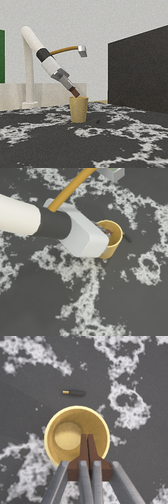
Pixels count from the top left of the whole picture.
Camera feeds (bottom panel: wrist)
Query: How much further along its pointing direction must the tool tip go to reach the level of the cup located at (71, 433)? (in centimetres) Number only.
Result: 6.8
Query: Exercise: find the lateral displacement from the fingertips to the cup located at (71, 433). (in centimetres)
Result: 1.7 to the left
